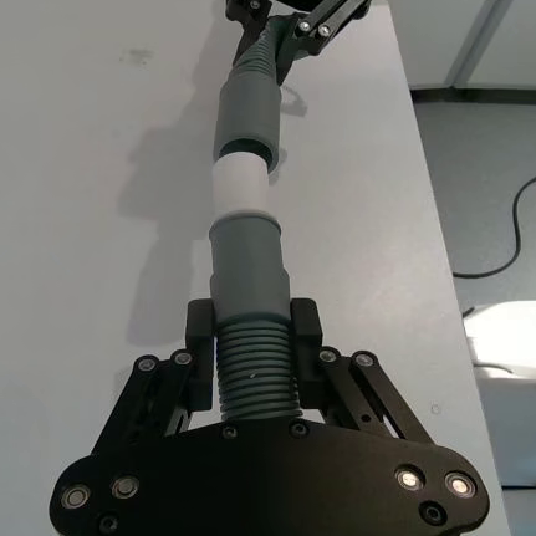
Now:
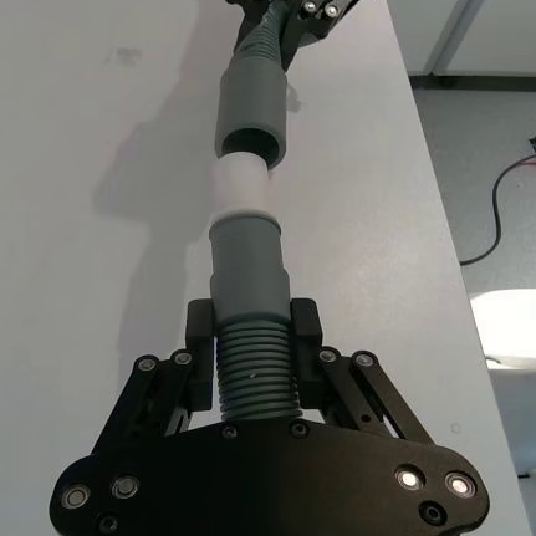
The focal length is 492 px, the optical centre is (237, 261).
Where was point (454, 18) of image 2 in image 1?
[475, 31]
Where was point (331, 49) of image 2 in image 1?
[336, 58]
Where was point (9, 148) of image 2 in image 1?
[31, 147]
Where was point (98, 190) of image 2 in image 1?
[111, 187]
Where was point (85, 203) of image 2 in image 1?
[98, 198]
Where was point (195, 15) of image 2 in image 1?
[208, 27]
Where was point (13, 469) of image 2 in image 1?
[22, 435]
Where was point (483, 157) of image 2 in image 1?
[503, 170]
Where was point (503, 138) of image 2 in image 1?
[524, 151]
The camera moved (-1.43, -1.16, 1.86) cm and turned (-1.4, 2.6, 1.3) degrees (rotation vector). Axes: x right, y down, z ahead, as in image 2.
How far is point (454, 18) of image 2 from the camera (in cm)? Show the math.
In image 1: (475, 31)
Lens distortion: small
Corrected for the turn = (475, 31) rotated by (1.4, -2.6, -1.3) degrees = (445, 16)
Shift in x = 445 - 454 = -9 px, too small to triangulate
Depth by eye: about 123.1 cm
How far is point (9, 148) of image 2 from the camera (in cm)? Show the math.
In image 1: (31, 147)
Lens distortion: small
Corrected for the turn = (31, 147) rotated by (1.4, -2.6, -1.3) degrees = (0, 137)
Shift in y = 137 - 148 = -11 px
Pixels from centre = 137 - 261 = -124 px
Depth = (focal length * move down - pixels from centre * move ahead) / shift = (492 * (-1.16) - (-124) * 1.86) / (-11) = (-570.72 - (-230.64)) / (-11) = -340.08 / (-11) = 30.9 cm
